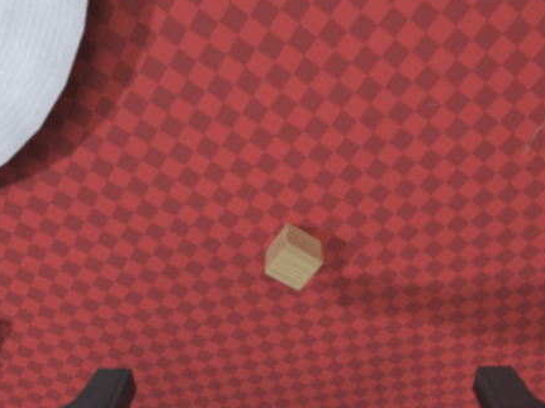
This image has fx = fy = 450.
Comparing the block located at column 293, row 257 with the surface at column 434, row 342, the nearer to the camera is the block located at column 293, row 257.
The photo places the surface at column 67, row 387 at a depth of 25.9 cm.
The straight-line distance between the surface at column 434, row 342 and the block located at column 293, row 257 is 10.5 cm.
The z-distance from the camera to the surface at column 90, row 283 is 22.5 cm.
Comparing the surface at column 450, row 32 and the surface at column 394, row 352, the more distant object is the surface at column 394, row 352.
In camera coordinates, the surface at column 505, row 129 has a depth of 18.5 cm.
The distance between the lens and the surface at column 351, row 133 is 18.7 cm.
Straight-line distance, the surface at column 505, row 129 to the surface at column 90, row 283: 20.2 cm.
